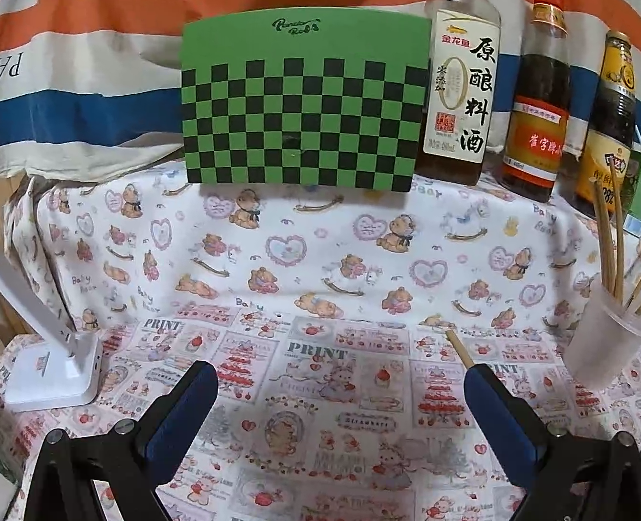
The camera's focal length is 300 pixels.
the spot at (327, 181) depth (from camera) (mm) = 207
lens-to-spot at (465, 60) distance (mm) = 184
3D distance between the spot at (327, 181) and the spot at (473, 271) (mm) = 164
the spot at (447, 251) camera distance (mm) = 249
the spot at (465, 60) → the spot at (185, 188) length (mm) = 267
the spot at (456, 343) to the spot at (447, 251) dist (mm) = 97
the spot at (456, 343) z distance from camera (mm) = 267
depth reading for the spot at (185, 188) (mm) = 239
